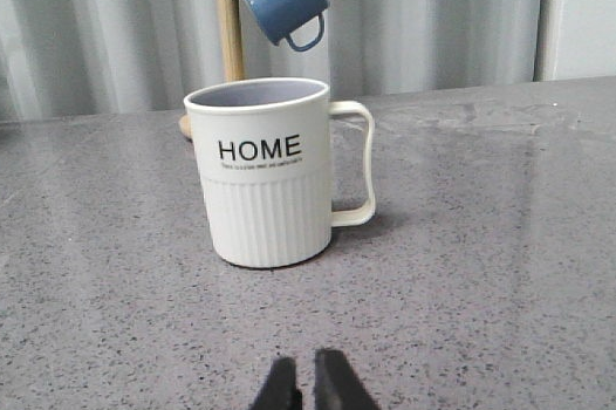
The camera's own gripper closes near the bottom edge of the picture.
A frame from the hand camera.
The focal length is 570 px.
- Checking: how far is the cup at pixel (272, 172) from my camera right now?
Options: 295 mm | 1228 mm | 602 mm
- 295 mm
- Do I correct left or right to get aligned with the cup at pixel (272, 172)?
Options: right | left
- left
